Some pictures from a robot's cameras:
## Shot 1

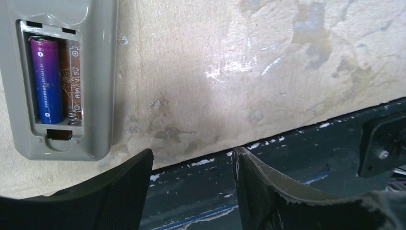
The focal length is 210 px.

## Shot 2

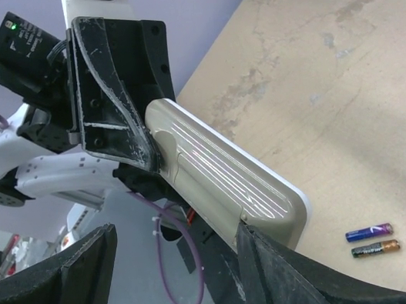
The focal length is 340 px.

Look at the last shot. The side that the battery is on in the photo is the right.
